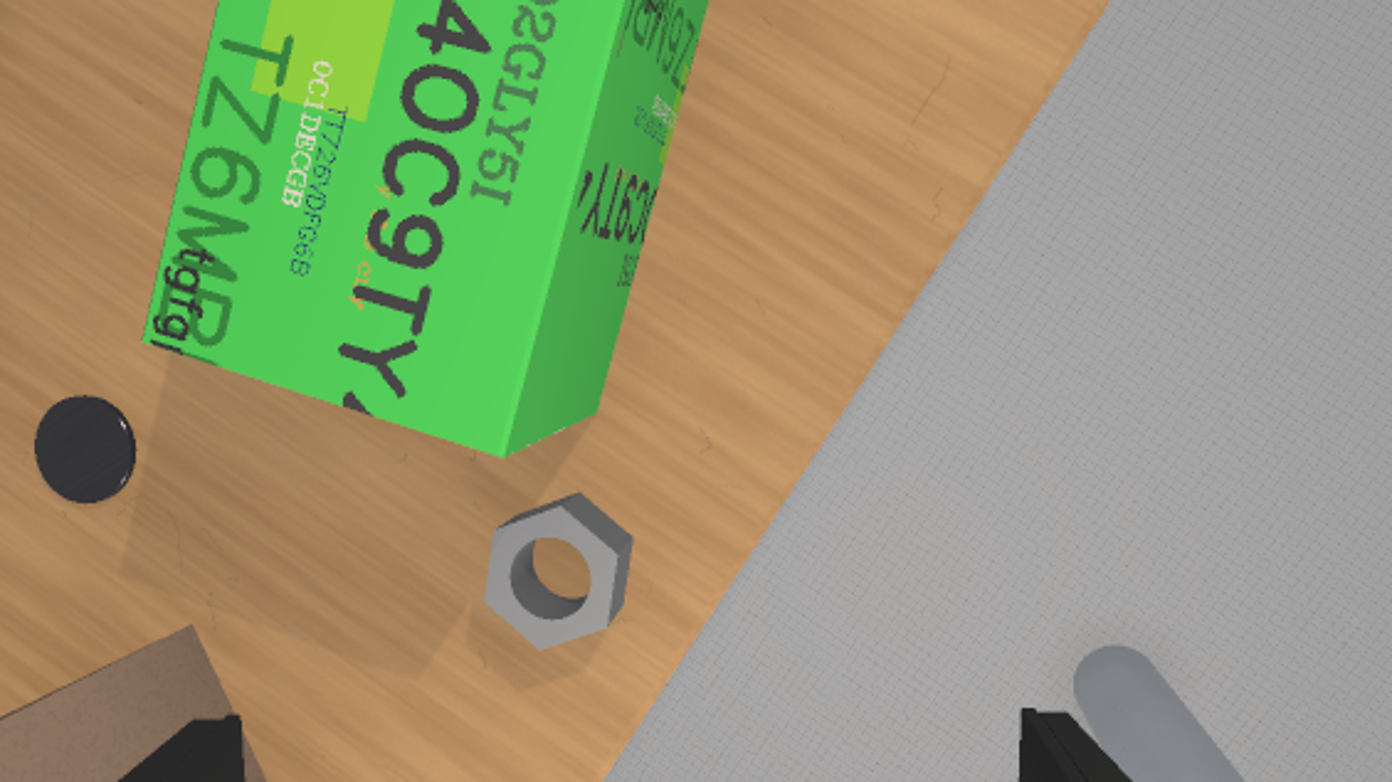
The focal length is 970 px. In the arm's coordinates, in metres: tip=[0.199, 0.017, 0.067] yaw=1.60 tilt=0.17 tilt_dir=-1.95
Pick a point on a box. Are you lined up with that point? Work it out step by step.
Box: pixel (440, 87)
Going straight down, the gripper lands at: (706, 601)
Error right in the picture: about -0.030 m
Error up in the picture: about 0.095 m
Picture right, in the arm's axes = (cos(yaw), sin(yaw)) = (cos(1.60), sin(1.60)) = (-0.029, 1.000)
Picture up, in the arm's axes = (-sin(yaw), cos(yaw)) = (-1.000, -0.029)
Move = error right * picture right + error up * picture up = -0.030 * (-0.029, 1.000) + 0.095 * (-1.000, -0.029) = (-0.094, -0.033) m
Target = tip + move = (0.199, 0.017) + (-0.094, -0.033) = (0.105, -0.016) m
Length of the move = sqrt((-0.094)^2 + (-0.033)^2) = 0.100 m
Lined up (within 0.02 m)? 0.100 >= 0.02, so no
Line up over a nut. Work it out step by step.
Nut: pixel (534, 595)
Going straight down, the gripper lands at: (706, 601)
Error right in the picture: about -0.034 m
Error up in the picture: about 0.002 m
Picture right, in the arm's axes = (cos(yaw), sin(yaw)) = (cos(1.60), sin(1.60)) = (-0.029, 1.000)
Picture up, in the arm's axes = (-sin(yaw), cos(yaw)) = (-1.000, -0.029)
Move = error right * picture right + error up * picture up = -0.034 * (-0.029, 1.000) + 0.002 * (-1.000, -0.029) = (-0.001, -0.034) m
Target = tip + move = (0.199, 0.017) + (-0.001, -0.034) = (0.198, -0.017) m
Length of the move = sqrt((-0.001)^2 + (-0.034)^2) = 0.034 m
Lined up before the move (within 0.02 m)? 0.034 >= 0.02, so no
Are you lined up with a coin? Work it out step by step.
Coin: pixel (85, 450)
Going straight down, the gripper lands at: (706, 601)
Error right in the picture: about -0.141 m
Error up in the picture: about 0.030 m
Picture right, in the arm's axes = (cos(yaw), sin(yaw)) = (cos(1.60), sin(1.60)) = (-0.029, 1.000)
Picture up, in the arm's axes = (-sin(yaw), cos(yaw)) = (-1.000, -0.029)
Move = error right * picture right + error up * picture up = -0.141 * (-0.029, 1.000) + 0.030 * (-1.000, -0.029) = (-0.026, -0.142) m
Target = tip + move = (0.199, 0.017) + (-0.026, -0.142) = (0.173, -0.125) m
Length of the move = sqrt((-0.026)^2 + (-0.142)^2) = 0.144 m
Lined up (within 0.02 m)? 0.144 >= 0.02, so no
